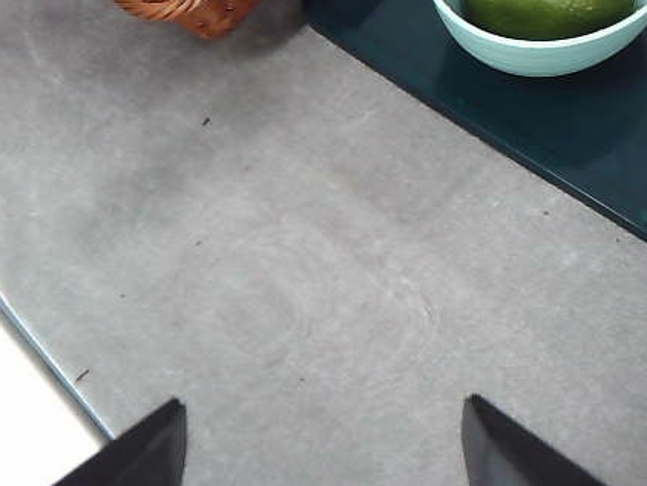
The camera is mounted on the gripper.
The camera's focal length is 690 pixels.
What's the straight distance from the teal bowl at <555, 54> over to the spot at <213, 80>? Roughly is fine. Looks like 201 millimeters.
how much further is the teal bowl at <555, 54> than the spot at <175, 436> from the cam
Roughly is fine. It's 197 millimeters deeper.
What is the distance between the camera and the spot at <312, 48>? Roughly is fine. Approximately 410 millimeters.
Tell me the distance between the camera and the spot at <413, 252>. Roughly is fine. I'd say 344 millimeters.
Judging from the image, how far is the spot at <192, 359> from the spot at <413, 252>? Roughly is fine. It's about 123 millimeters.
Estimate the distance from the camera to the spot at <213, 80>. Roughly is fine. Somewhere near 417 millimeters.
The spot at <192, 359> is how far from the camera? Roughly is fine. I'd say 347 millimeters.
